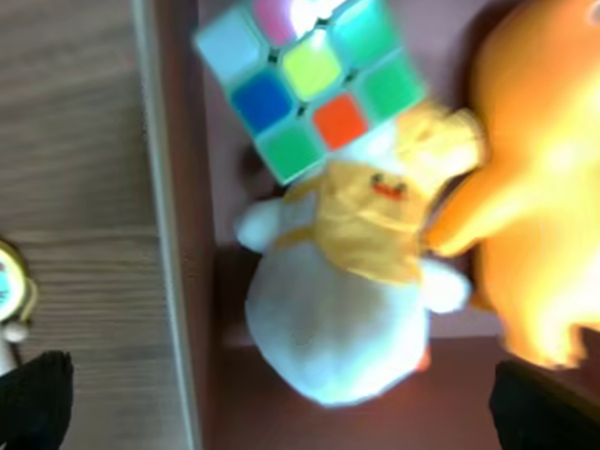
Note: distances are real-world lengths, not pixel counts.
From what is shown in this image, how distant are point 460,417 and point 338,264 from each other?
0.341ft

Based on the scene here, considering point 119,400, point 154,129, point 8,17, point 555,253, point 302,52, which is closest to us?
point 154,129

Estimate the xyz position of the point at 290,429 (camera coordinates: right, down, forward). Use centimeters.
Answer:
(-0.4, 9.1, 19.1)

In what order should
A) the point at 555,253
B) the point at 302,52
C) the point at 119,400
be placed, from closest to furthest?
the point at 302,52 < the point at 555,253 < the point at 119,400

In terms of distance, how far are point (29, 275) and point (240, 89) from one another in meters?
0.17

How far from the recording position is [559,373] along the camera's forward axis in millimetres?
226

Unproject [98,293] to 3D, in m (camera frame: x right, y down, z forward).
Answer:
(-0.110, 0.037, 0.231)

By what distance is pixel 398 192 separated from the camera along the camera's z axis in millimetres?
166

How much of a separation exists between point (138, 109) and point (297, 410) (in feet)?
0.52

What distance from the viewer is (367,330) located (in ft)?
0.52

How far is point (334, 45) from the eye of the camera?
5.39 inches

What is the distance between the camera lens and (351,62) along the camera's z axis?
5.47 inches

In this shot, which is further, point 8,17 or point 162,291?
point 162,291

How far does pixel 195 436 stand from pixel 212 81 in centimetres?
14.6

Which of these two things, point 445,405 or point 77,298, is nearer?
point 445,405

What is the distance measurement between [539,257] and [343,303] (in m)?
0.07

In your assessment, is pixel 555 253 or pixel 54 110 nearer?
pixel 555 253

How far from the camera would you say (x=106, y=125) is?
0.20 meters

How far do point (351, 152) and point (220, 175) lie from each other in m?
0.07

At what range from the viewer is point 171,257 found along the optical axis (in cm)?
12.7

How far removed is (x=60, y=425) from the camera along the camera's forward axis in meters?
0.09

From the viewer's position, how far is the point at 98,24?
183 millimetres

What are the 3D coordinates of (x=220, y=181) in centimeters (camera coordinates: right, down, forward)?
(-3.9, -2.1, 20.9)
